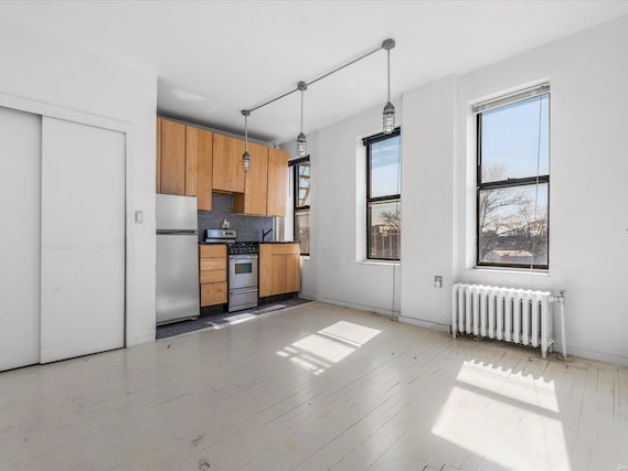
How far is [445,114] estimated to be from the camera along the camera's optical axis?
146 inches

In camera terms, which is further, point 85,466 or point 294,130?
point 294,130

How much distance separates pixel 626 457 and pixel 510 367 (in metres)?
1.09

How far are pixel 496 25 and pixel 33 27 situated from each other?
12.8ft

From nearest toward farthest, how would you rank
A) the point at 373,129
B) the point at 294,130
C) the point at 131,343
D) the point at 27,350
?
the point at 27,350 → the point at 131,343 → the point at 373,129 → the point at 294,130

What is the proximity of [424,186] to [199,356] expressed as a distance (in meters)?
3.08

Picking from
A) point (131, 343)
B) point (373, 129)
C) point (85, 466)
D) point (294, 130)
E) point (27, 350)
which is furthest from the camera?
point (294, 130)

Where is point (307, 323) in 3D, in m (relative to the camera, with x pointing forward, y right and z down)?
(4.05, -0.09, 1.12)

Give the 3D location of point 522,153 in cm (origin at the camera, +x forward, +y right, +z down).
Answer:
(337, 214, -84)

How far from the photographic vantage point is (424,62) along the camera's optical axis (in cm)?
335

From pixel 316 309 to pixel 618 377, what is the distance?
10.6ft

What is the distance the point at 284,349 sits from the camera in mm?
3148

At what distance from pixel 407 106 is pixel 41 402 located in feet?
14.7

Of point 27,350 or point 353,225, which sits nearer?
point 27,350

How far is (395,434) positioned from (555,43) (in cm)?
360

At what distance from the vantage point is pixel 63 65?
2.82 metres

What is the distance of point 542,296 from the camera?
2922 millimetres

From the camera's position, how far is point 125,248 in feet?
10.5

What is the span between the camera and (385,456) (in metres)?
1.62

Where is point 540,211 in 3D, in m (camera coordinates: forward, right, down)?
(3.27, 2.24, -0.24)

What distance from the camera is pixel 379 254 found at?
4.82 metres

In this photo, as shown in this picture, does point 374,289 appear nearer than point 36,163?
No

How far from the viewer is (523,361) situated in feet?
9.36
